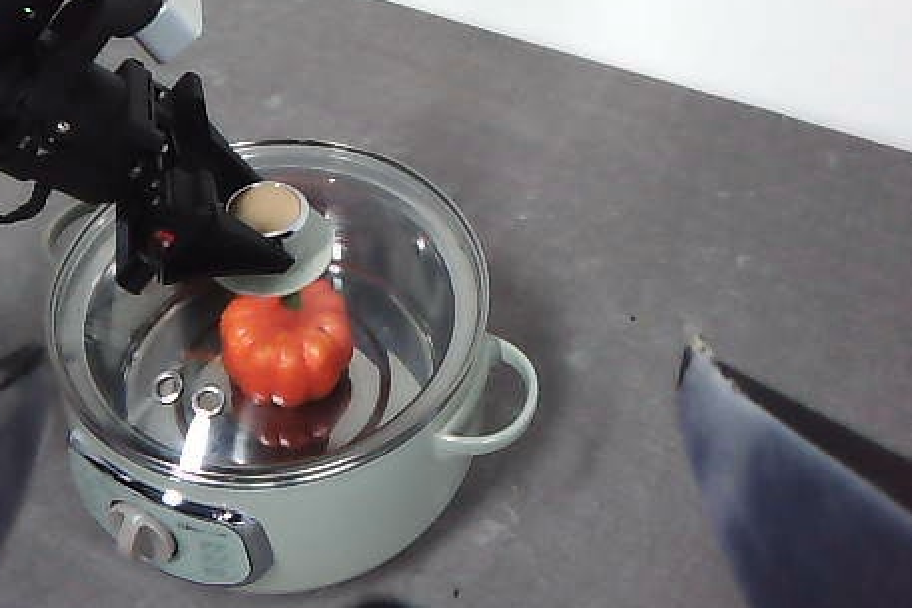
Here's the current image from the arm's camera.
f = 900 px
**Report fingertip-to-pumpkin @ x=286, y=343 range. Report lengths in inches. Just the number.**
14.9

